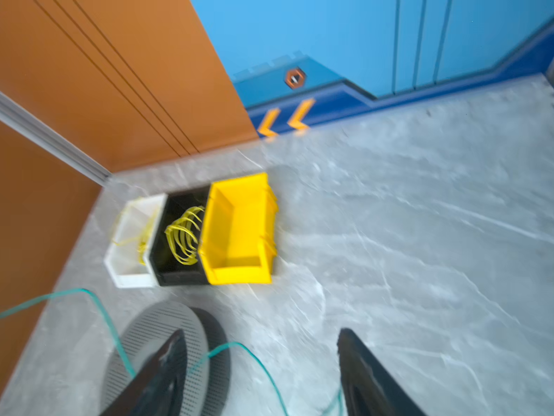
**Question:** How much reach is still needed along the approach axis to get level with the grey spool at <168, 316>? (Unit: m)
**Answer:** 0.21

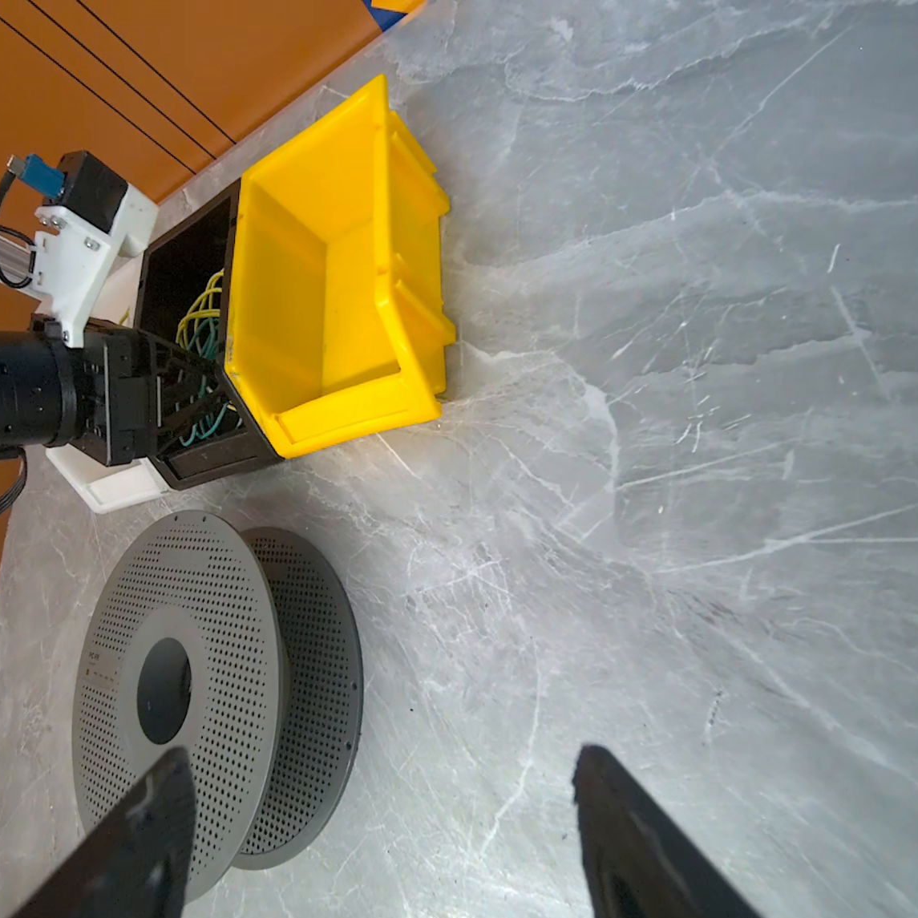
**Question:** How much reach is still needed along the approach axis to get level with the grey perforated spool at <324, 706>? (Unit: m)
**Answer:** 0.17

